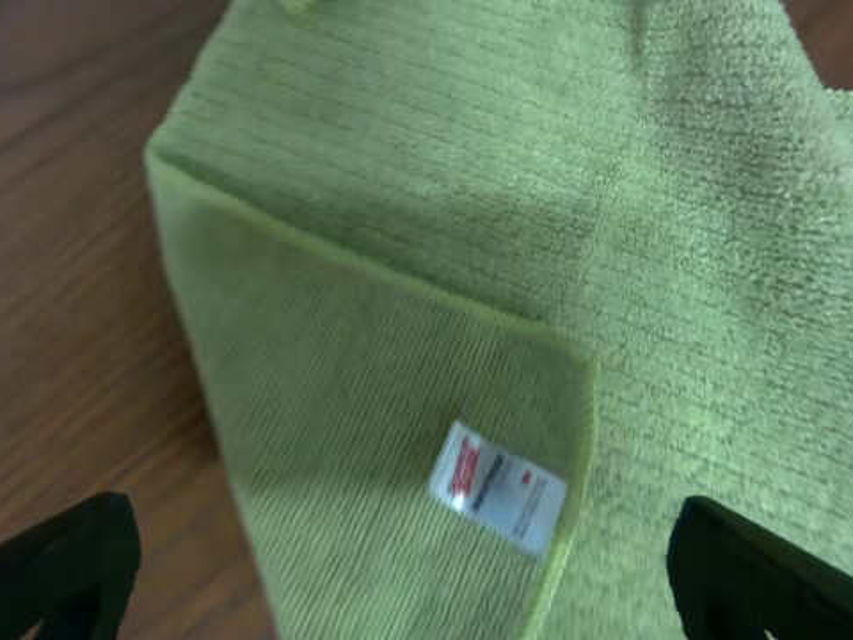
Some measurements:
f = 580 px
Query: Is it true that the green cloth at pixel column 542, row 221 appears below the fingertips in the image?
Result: no
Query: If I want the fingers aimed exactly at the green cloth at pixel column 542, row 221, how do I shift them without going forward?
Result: 4.7 centimetres to the right; 1.9 centimetres up
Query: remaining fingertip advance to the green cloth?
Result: 11.0 centimetres
